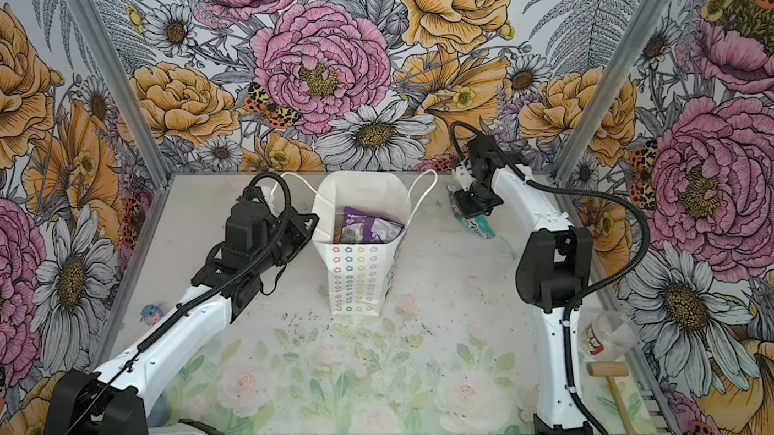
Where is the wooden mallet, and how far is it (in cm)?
(625, 416), 81.1 cm
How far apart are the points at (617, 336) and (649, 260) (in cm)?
18.5
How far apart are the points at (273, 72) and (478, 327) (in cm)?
77.4
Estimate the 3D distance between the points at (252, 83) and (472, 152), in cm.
56.4
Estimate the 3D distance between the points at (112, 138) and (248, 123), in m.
0.334
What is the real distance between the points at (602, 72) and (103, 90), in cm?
120.0
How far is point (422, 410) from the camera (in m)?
0.824
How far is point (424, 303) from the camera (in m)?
0.974
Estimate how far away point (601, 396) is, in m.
0.836
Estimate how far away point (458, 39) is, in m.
0.964
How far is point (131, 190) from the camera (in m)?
1.116
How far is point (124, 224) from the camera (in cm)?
107.9
